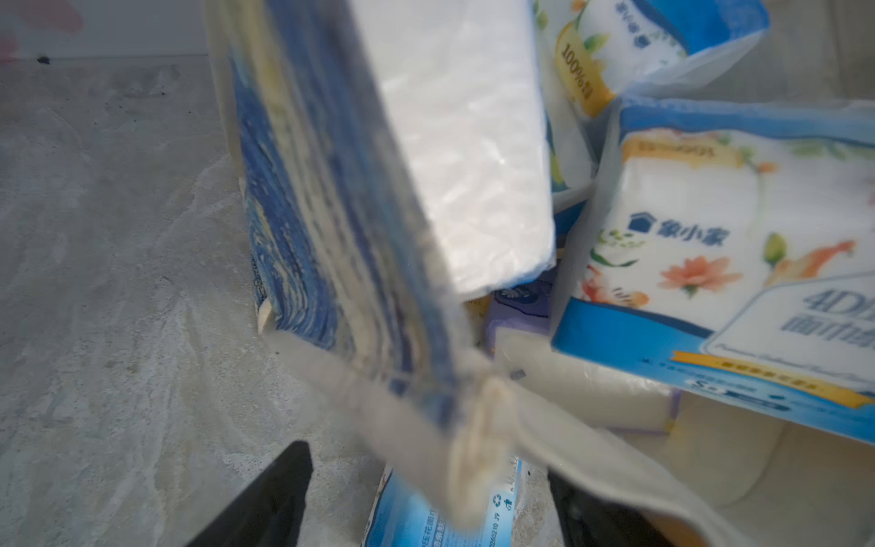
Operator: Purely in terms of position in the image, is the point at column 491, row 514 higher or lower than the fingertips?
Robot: Lower
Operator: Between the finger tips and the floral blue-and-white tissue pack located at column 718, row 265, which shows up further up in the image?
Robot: The floral blue-and-white tissue pack located at column 718, row 265
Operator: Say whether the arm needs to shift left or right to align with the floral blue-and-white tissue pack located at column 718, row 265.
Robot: Right
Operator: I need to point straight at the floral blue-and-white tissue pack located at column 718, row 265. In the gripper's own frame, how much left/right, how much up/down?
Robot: Right by 8.1 cm, up by 5.2 cm
